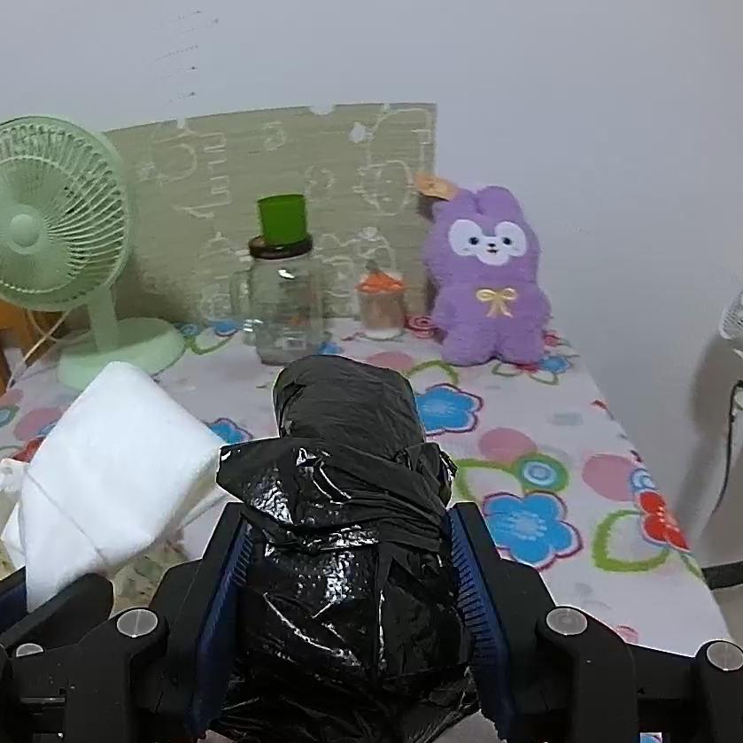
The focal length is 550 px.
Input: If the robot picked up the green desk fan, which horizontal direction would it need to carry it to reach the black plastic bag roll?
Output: right
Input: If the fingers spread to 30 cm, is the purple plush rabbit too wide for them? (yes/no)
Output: No.
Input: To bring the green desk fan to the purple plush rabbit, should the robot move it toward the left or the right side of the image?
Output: right
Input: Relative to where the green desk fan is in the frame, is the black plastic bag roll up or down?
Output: down
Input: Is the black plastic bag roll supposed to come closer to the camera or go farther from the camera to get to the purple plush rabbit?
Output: farther
